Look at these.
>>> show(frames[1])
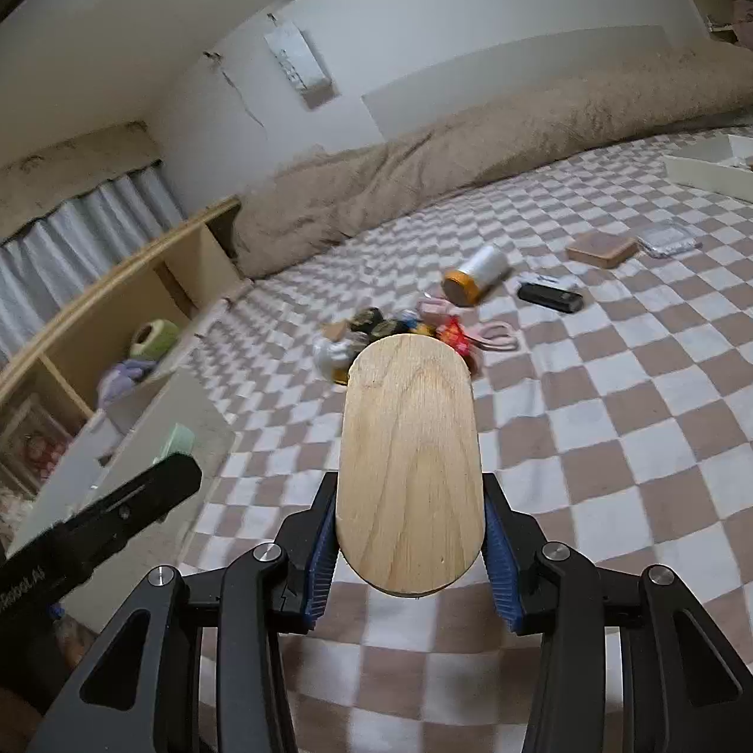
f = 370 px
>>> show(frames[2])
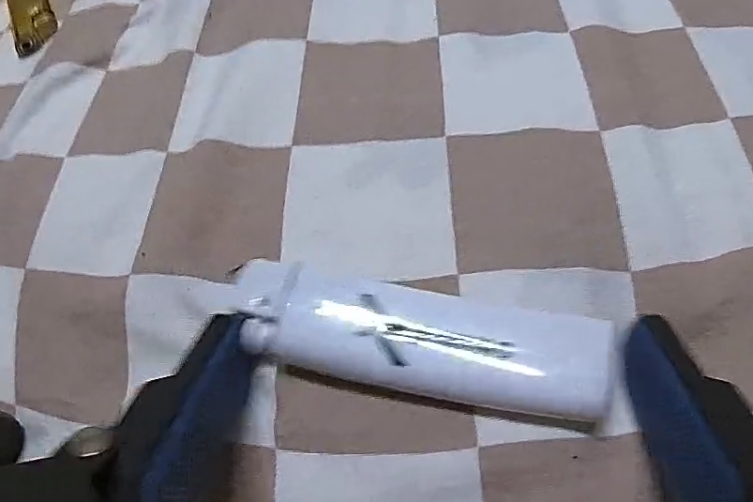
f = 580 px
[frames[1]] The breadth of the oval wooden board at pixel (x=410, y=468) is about 4 cm.
